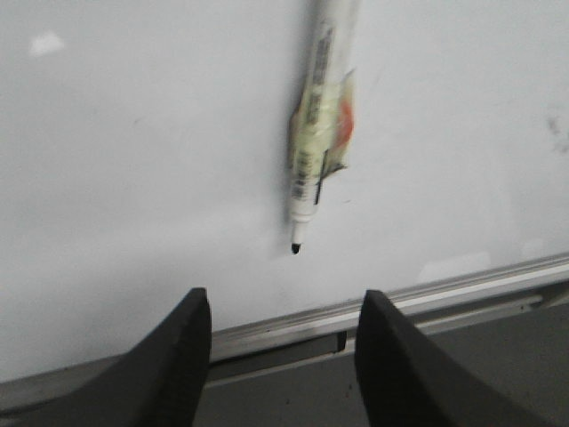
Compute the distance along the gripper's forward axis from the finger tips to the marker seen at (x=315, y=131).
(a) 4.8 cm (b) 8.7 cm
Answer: (b) 8.7 cm
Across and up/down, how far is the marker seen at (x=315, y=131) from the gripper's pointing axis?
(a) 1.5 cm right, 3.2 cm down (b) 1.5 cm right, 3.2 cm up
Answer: (b) 1.5 cm right, 3.2 cm up
